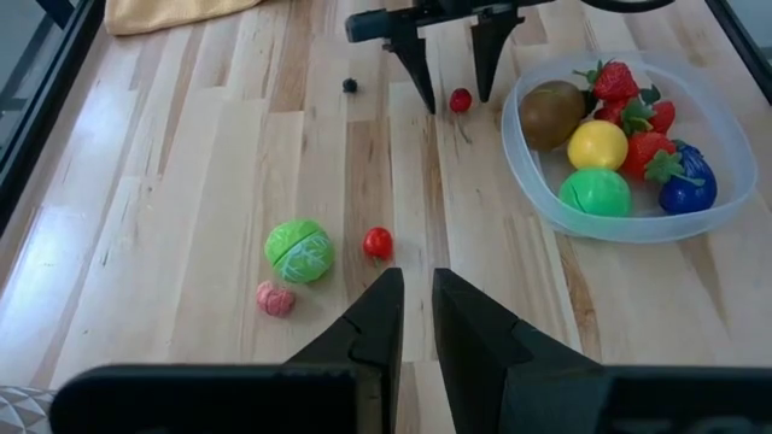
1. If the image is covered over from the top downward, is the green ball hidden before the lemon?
no
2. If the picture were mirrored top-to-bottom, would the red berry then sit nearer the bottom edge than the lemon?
no
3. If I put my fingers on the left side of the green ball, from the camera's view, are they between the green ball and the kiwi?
no
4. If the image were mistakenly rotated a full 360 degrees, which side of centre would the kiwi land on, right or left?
right
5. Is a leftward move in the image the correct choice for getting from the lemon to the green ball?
yes
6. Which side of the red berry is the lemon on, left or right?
right
